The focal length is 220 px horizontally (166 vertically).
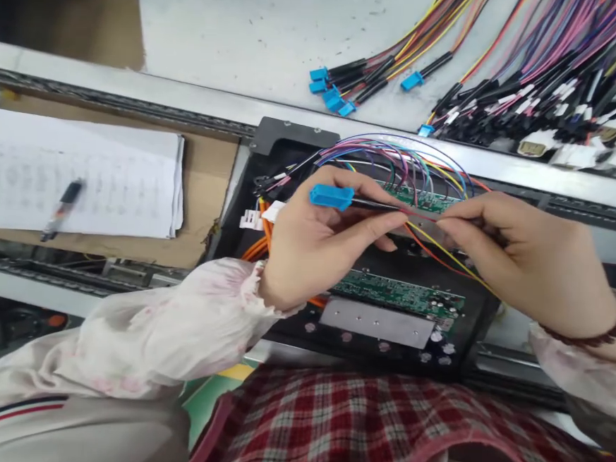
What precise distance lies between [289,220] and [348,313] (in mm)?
152

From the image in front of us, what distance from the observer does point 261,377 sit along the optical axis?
0.240 meters

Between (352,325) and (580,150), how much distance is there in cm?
32.8

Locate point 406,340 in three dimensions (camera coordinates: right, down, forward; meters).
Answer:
(0.098, 0.145, 0.202)

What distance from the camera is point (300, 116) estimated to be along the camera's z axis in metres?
0.255

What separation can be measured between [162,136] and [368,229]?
1.338 feet

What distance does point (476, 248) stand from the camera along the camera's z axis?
124 mm

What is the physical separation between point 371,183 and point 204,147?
1.218ft

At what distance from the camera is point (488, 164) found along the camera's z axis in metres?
0.204

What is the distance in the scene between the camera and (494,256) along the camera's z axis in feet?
0.383

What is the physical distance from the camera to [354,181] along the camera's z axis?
4.97 inches

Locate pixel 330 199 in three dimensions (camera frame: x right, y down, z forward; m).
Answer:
(0.013, -0.023, 0.121)

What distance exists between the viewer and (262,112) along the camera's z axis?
265 mm

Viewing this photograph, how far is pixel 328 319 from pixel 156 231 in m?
0.346

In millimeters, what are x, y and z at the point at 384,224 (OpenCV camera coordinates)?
(52, -6, 142)

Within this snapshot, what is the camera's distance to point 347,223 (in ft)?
0.553

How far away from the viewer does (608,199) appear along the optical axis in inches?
6.94
